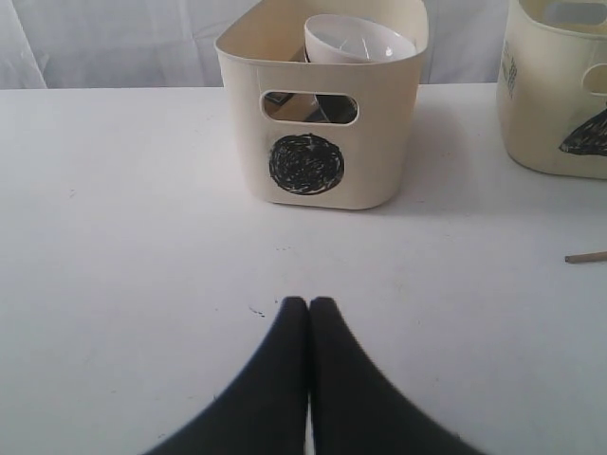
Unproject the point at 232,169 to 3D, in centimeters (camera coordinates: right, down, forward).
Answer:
(-7.5, -4.1, 50.8)

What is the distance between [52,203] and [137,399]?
0.259 metres

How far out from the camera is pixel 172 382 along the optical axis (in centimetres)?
29.0

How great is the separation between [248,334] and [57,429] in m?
0.121

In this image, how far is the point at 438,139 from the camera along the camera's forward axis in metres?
0.558

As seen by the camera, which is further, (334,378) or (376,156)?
(376,156)

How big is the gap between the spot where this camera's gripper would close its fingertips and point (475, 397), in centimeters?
20.5

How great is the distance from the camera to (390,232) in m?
0.412

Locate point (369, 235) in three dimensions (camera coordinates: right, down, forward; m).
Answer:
(0.059, 0.026, 0.410)

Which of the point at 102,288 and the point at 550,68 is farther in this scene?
the point at 550,68

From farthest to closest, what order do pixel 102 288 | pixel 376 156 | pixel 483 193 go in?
pixel 483 193 → pixel 376 156 → pixel 102 288

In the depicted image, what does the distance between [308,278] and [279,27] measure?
31.5cm

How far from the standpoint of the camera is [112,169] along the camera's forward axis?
515 mm

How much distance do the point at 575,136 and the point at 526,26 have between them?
112 mm

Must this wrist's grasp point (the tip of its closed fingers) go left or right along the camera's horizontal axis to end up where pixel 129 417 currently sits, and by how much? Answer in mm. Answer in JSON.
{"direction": "left", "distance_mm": 101}

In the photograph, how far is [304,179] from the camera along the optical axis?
41.6cm

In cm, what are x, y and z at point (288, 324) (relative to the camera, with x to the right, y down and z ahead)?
(-0.3, 2.5, 9.9)

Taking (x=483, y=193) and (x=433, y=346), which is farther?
(x=483, y=193)

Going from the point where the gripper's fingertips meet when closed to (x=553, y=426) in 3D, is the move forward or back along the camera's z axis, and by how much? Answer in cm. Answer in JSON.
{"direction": "forward", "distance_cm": 14.3}

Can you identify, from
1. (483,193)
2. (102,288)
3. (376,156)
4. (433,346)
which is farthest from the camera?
(483,193)

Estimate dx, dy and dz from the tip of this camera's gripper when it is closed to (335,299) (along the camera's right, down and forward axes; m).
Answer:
(0.023, 0.037, 0.226)

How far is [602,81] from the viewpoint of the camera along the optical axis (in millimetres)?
411

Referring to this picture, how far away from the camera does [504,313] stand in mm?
333

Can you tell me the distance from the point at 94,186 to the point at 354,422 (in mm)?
477

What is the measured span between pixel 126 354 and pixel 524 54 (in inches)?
16.99

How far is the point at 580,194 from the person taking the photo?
45.7 centimetres

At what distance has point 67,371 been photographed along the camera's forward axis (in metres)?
0.299
